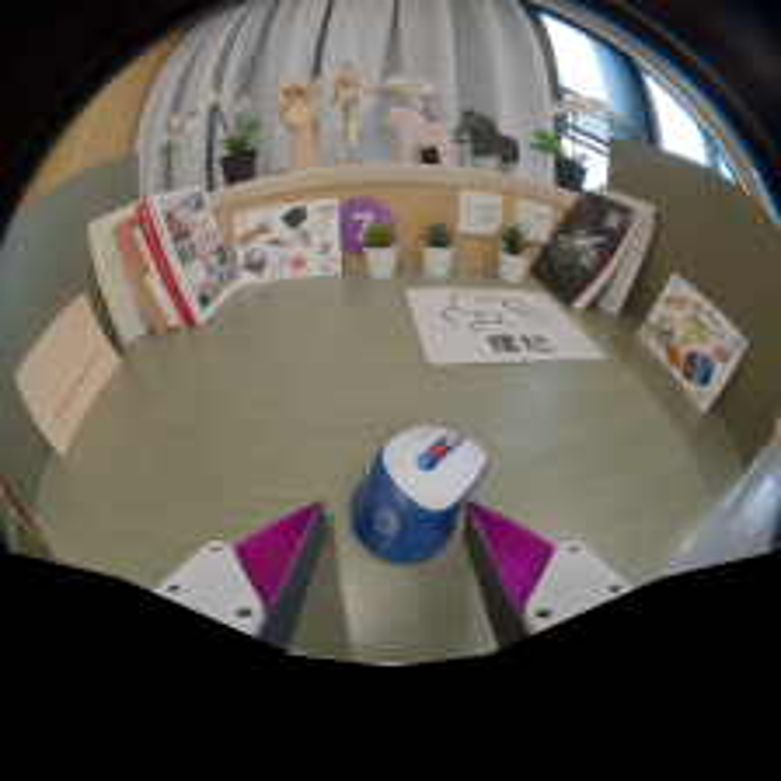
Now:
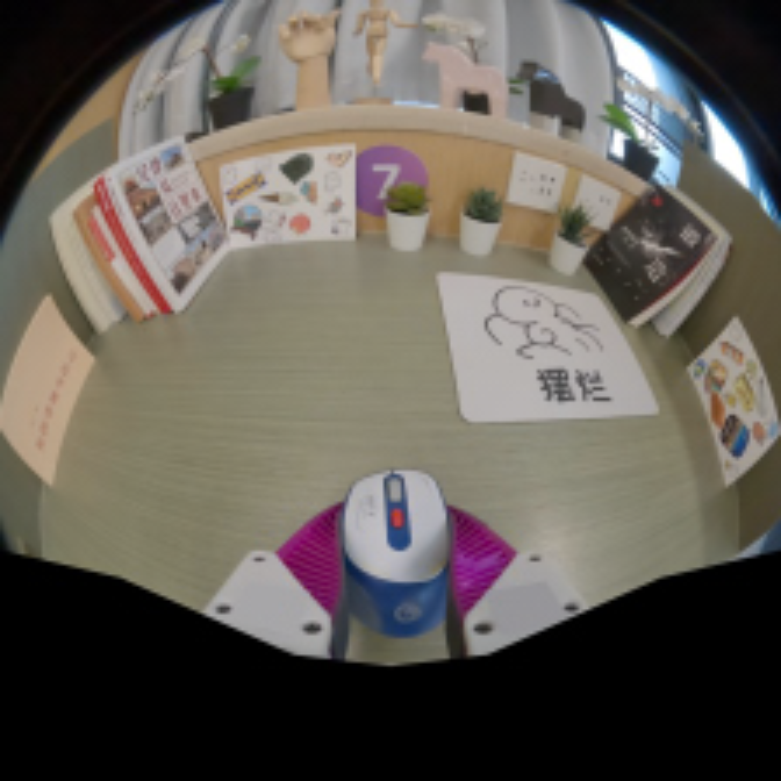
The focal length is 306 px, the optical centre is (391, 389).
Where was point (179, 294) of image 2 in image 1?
[203, 309]
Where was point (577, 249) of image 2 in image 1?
[519, 259]
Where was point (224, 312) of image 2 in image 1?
[242, 321]
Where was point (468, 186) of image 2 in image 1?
[426, 223]
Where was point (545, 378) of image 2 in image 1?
[494, 340]
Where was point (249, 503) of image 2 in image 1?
[263, 425]
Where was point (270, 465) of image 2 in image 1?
[281, 400]
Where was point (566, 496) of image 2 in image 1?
[522, 407]
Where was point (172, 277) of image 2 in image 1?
[198, 295]
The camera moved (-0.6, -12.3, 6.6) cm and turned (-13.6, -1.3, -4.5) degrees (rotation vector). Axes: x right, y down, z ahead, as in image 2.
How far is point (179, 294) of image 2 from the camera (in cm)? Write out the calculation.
Same point in image 1: (203, 309)
Lens distortion: too large to triangulate
Estimated depth ~ 30.8 cm
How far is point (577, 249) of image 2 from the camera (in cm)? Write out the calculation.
Same point in image 1: (519, 259)
Lens distortion: too large to triangulate
Estimated depth ~ 34.7 cm
